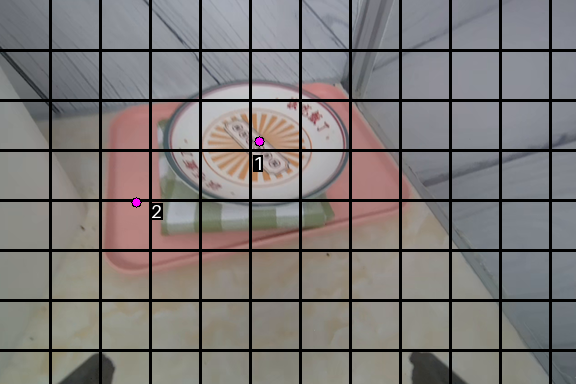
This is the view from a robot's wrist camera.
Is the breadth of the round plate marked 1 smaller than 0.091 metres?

no

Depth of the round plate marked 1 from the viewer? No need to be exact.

0.33 metres

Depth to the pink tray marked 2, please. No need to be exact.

0.30 metres

